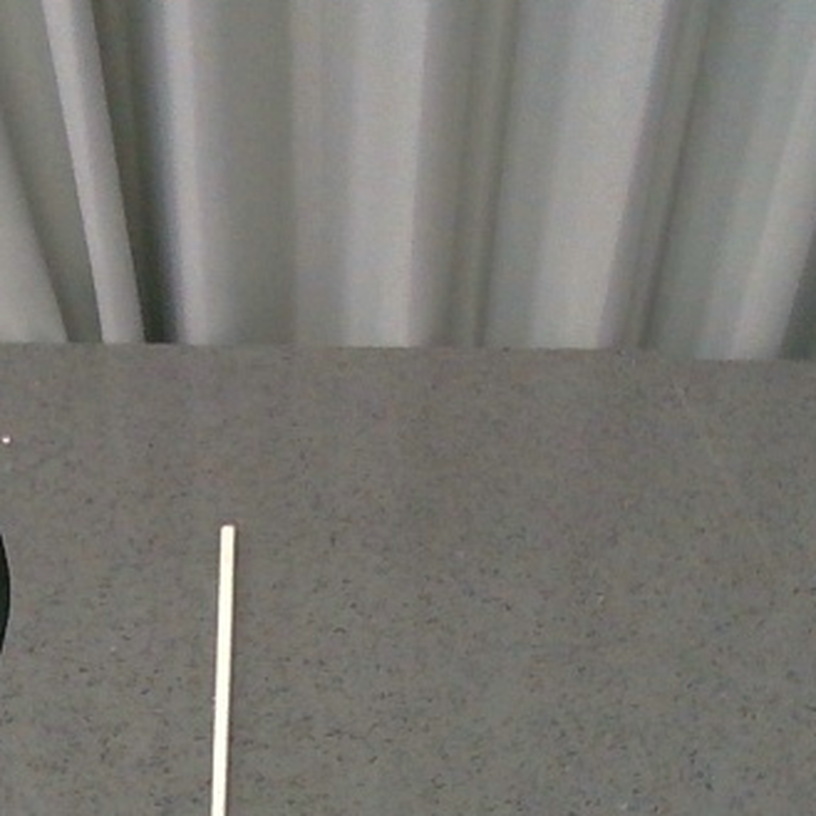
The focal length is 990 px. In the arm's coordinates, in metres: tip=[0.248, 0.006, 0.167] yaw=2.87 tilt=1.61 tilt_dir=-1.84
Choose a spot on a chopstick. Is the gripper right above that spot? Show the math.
Chopstick: pixel (221, 718)
Going straight down, the gripper lands: below the picture
Gap right in the picture ≈ -0.054 m
Gap up in the picture ≈ 0.215 m
Picture right, in the arm's axes = (cos(yaw), sin(yaw)) = (cos(2.87), sin(2.87)) = (-0.963, 0.268)
Picture up, in the arm's axes = (-sin(yaw), cos(yaw)) = (-0.268, -0.963)
Move = gap right × picture right + gap up × picture up = -0.054 × (-0.963, 0.268) + 0.215 × (-0.268, -0.963) = (-0.006, -0.222) m
New position = tip + move = (0.248, 0.006) + (-0.006, -0.222) = (0.242, -0.216) m
Distance to move = √((-0.006)² + (-0.222)²) = 0.222 m
Lined up (within 0.02 m)? 0.222 ≥ 0.02, so no
